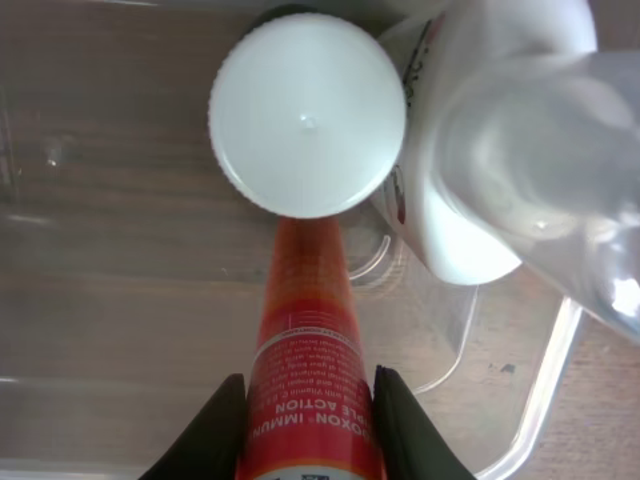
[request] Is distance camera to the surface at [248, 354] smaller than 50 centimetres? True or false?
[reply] true
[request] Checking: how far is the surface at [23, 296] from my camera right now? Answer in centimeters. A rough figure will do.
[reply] around 19 centimetres
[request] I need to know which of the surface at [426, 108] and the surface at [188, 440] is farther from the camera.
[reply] the surface at [426, 108]
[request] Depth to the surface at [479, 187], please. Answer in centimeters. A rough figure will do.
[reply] around 7 centimetres
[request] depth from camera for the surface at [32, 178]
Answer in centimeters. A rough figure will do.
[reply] around 18 centimetres
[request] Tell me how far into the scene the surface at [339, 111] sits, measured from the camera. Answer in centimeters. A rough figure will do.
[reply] around 7 centimetres
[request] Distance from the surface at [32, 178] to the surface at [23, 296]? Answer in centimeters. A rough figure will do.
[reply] around 6 centimetres
